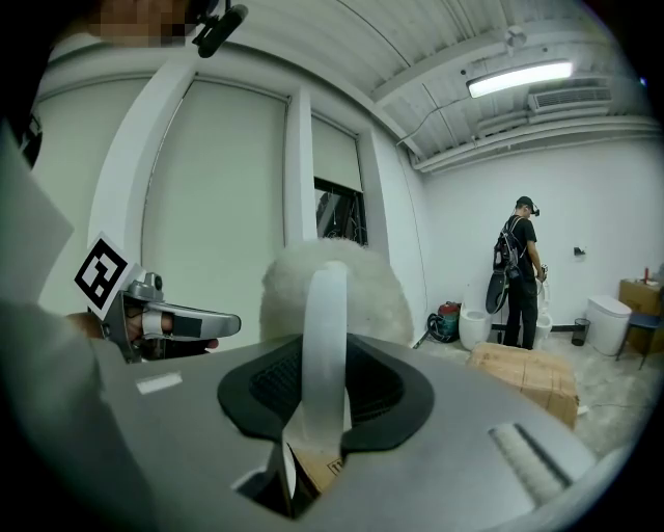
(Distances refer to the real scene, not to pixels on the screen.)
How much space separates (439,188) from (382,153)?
1.355 metres

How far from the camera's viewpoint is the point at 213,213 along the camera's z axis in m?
0.717

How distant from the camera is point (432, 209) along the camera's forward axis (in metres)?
2.247

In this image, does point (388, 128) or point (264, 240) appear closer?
point (264, 240)

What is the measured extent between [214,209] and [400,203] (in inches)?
67.78

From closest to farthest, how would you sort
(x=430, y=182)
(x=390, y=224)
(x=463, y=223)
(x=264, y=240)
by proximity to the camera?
(x=264, y=240) → (x=390, y=224) → (x=463, y=223) → (x=430, y=182)

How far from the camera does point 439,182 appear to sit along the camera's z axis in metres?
2.111

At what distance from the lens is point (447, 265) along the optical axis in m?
2.106

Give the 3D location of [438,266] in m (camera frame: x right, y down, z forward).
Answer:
(1.697, 0.067, 2.212)

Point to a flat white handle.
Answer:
[323,344]

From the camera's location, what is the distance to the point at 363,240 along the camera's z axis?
1.552m

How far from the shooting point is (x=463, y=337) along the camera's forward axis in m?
1.513

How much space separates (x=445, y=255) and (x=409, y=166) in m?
1.453

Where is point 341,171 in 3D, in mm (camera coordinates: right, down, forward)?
(99, -857, 1368)

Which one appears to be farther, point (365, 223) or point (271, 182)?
point (365, 223)

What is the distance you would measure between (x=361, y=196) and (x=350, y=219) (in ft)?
0.883

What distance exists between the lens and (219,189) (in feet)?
2.413

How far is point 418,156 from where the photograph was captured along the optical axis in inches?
79.30
